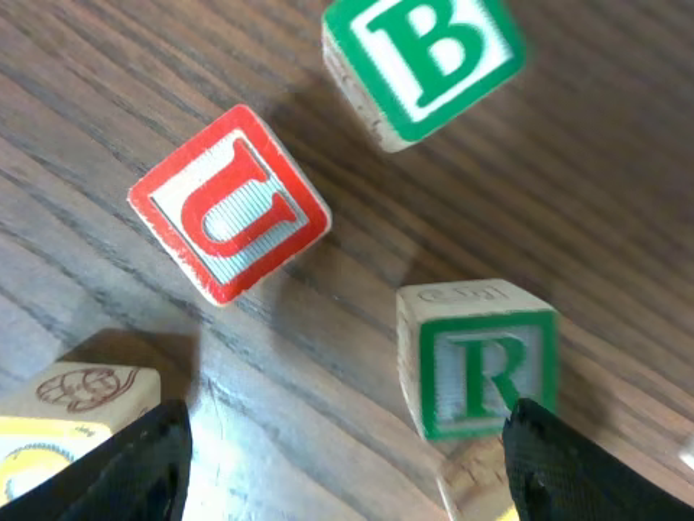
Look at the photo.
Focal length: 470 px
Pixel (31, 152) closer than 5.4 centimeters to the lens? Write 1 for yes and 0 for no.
0
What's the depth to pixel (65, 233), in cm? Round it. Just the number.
12
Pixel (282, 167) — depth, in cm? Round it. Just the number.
9
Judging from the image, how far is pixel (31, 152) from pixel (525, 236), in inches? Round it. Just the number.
5
